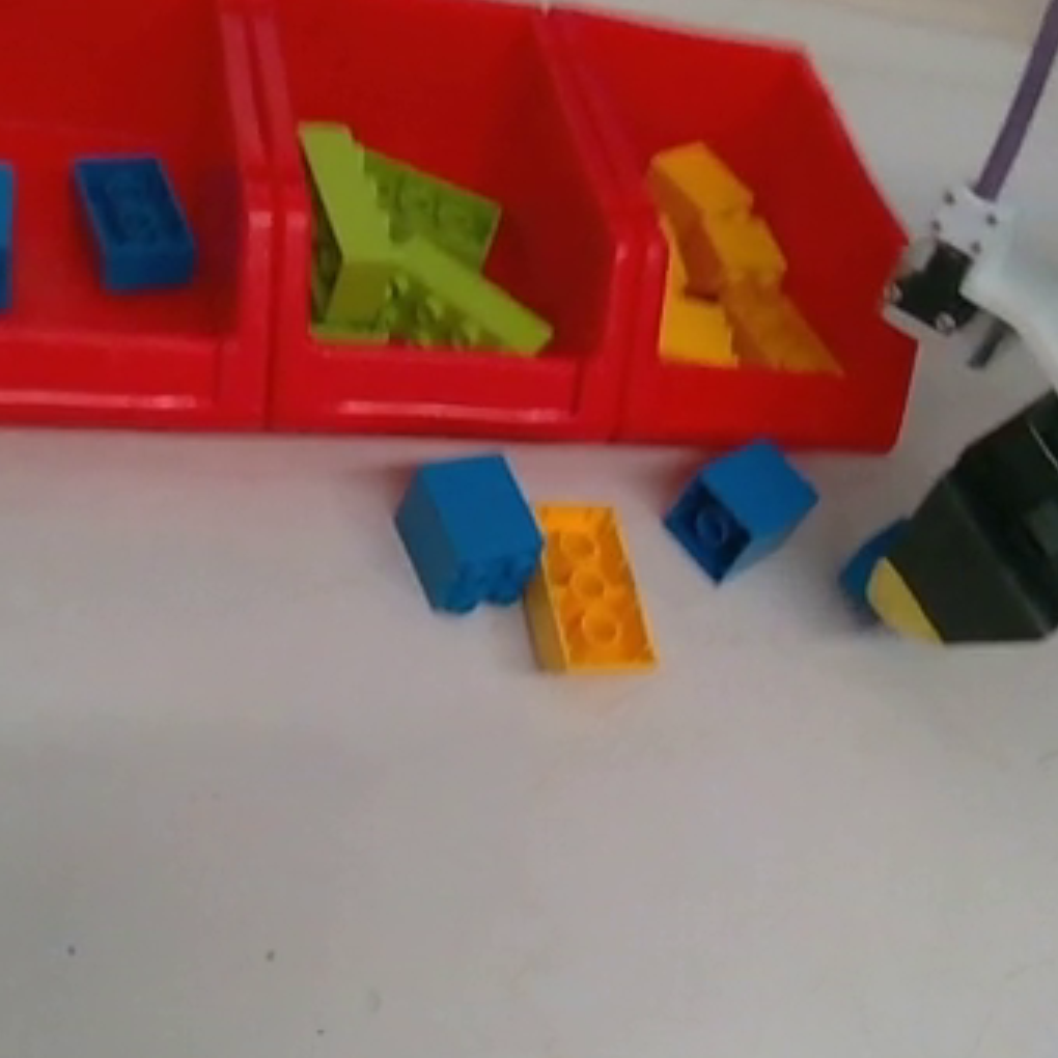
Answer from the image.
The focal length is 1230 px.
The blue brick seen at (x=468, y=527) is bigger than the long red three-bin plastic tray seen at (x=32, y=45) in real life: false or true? False.
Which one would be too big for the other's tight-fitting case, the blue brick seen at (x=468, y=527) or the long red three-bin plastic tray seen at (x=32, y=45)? The long red three-bin plastic tray.
